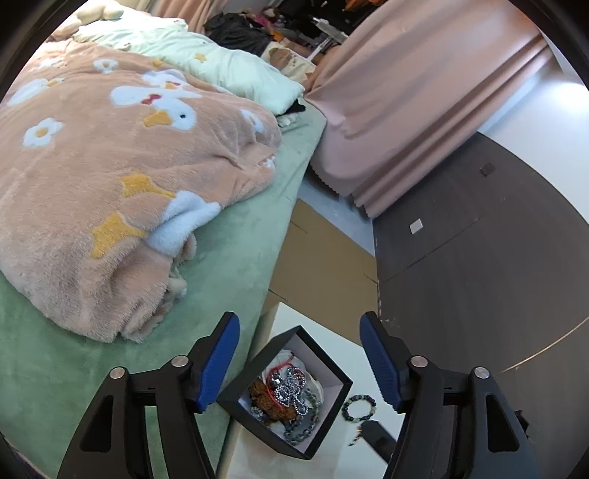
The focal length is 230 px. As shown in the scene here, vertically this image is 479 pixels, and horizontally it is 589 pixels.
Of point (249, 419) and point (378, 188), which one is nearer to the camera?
point (249, 419)

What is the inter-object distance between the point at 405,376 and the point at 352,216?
167.4cm

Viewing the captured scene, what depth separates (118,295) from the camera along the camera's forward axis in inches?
6.28

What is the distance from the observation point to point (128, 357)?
16.2 centimetres

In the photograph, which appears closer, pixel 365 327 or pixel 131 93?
pixel 365 327

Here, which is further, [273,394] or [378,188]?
[378,188]

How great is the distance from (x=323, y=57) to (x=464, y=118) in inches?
39.07

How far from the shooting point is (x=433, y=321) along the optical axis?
845 millimetres

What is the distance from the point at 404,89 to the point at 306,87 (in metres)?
0.61

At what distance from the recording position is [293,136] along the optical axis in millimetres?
731

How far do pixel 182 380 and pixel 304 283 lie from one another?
959mm

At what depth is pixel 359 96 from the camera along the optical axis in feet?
3.92

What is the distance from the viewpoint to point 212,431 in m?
0.17

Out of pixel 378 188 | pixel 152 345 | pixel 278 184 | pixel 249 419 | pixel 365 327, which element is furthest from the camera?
pixel 378 188

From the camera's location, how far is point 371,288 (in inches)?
50.57

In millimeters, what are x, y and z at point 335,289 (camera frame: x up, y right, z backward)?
(-244, 204, -1104)

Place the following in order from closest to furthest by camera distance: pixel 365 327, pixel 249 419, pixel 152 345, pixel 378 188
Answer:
pixel 365 327 → pixel 249 419 → pixel 152 345 → pixel 378 188

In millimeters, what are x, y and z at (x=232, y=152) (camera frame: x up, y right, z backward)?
(168, -118, -409)

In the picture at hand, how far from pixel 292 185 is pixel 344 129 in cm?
101.8

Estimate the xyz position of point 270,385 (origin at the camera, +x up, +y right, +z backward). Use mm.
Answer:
(-149, -26, -202)

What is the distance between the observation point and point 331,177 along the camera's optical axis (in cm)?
149.3

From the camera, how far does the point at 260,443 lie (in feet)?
0.59

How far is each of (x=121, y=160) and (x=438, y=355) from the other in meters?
1.09
